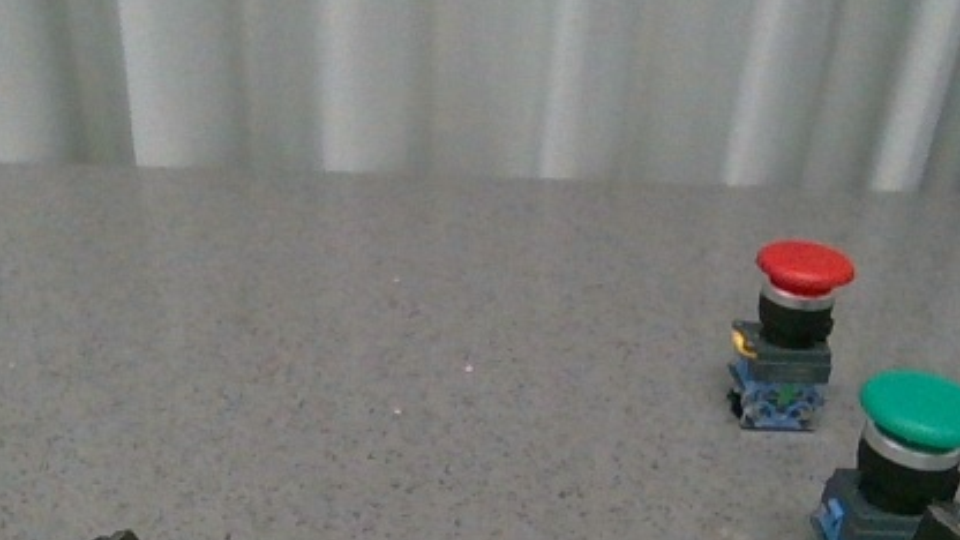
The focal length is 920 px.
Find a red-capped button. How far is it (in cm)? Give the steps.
Pixel: (801, 266)
Edge pixels: (760, 268), (852, 268)
Span in the image = 852 − 760 = 92 px
Actual span ≈ 3.6 cm
Distance from the camera = focal length × actual span ÷ span in the image = 920 × 3.6 ÷ 92 = 36.0 cm
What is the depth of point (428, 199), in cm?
66.0
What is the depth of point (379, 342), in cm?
46.4
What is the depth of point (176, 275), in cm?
53.0
